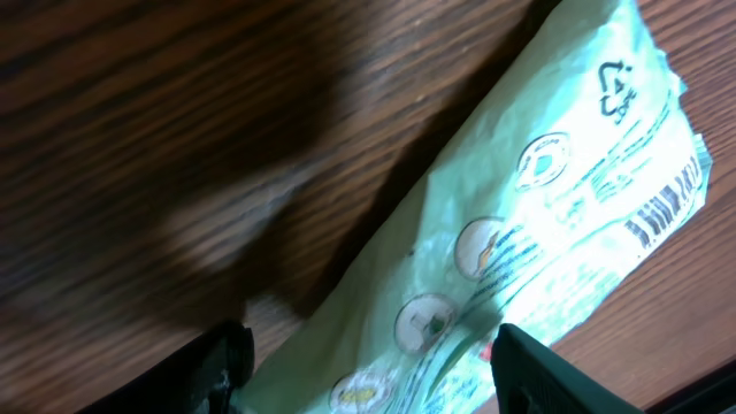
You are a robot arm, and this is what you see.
Checking: how far is pixel (702, 336) from my camera right now?

208 millimeters.

Camera-to-pixel (392, 329) range?

78 millimeters.

I'd like the distance from the camera to pixel (73, 329).

85 millimeters.

How far does the camera sit from pixel (415, 360)?

82 millimeters.

Give me the depth of pixel (133, 206).

74 millimeters.

How far off is pixel (257, 89) from whoever took this picture?

70 millimeters.

